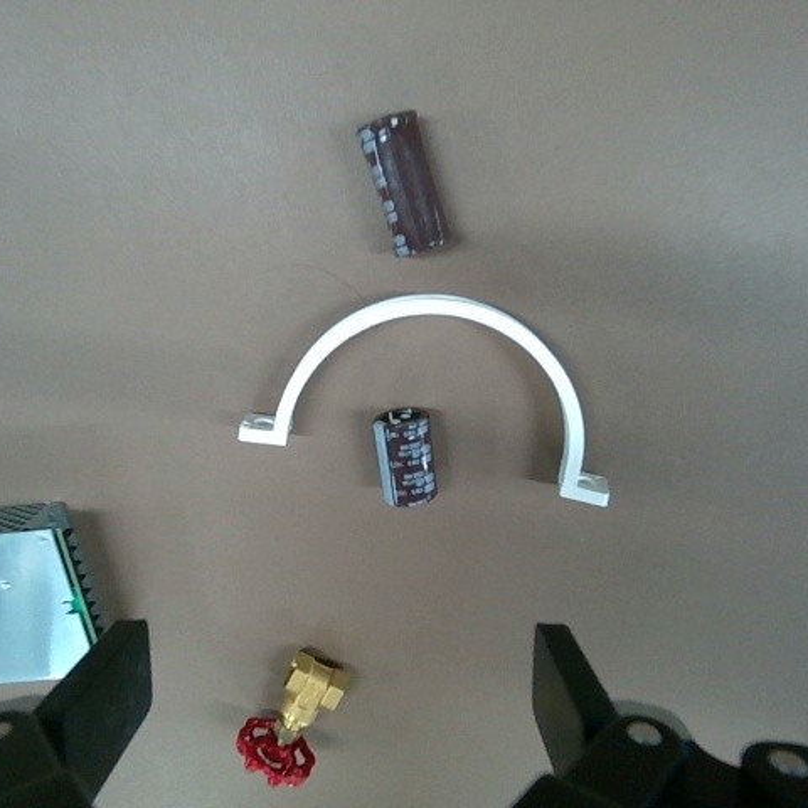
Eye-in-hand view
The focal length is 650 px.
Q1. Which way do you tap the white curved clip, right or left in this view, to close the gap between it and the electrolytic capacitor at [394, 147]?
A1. Right.

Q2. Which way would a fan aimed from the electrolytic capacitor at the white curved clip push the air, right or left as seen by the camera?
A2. Left.

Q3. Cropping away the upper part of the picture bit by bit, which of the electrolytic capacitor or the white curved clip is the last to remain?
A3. The white curved clip.

